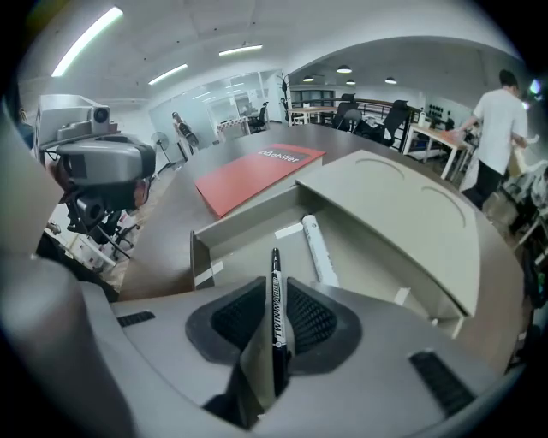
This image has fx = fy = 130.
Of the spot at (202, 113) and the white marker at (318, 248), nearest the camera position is the white marker at (318, 248).
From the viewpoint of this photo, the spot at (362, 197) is 0.124 meters away.
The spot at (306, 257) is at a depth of 0.134 meters.
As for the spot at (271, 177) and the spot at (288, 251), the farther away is the spot at (271, 177).
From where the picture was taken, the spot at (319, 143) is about 0.418 meters away.
